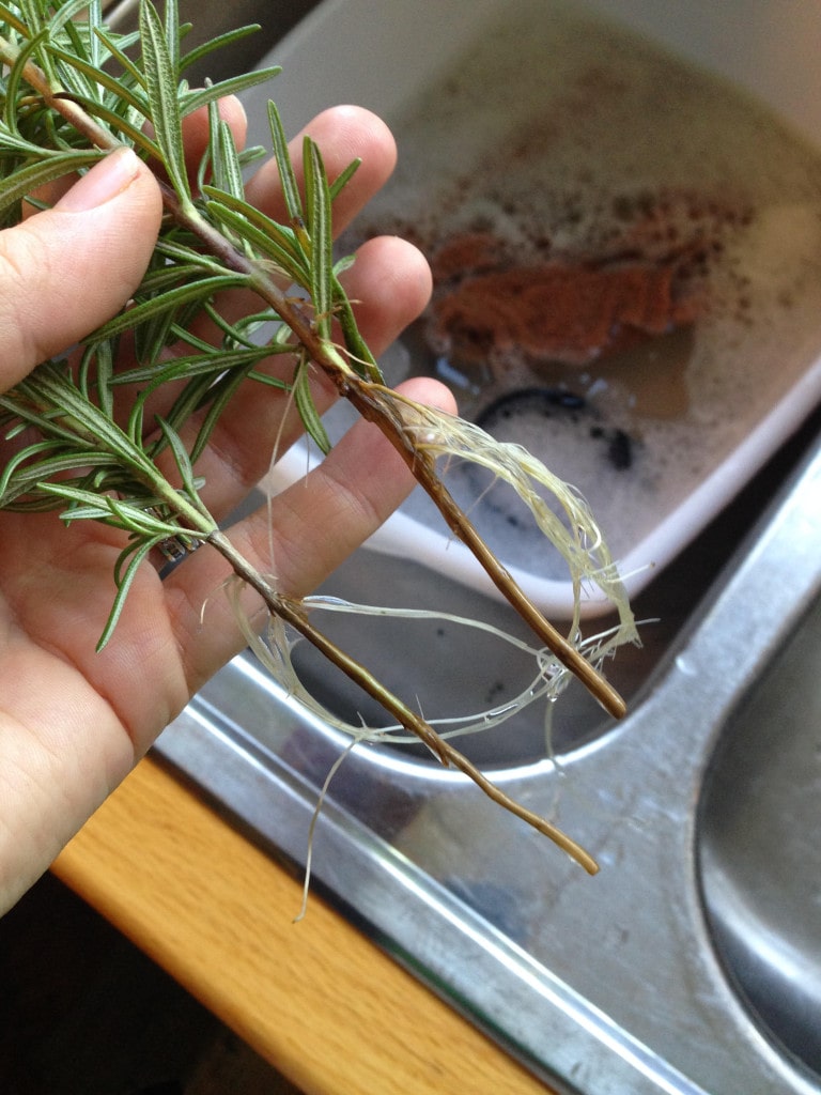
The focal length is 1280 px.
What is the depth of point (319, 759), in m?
0.306
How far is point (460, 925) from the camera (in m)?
0.289
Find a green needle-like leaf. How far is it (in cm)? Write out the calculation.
Position in the image: (320, 240)
Opposite edges: (309, 137), (326, 336)
Size in pixels = sqrt((326 - 309)**2 + (336 - 137)**2) = 200 px
Real size ~ 3.4 cm
Distance = focal length * real size / size in pixels = 1280 * 3.4 / 200 = 21.8 cm
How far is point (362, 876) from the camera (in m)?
0.292
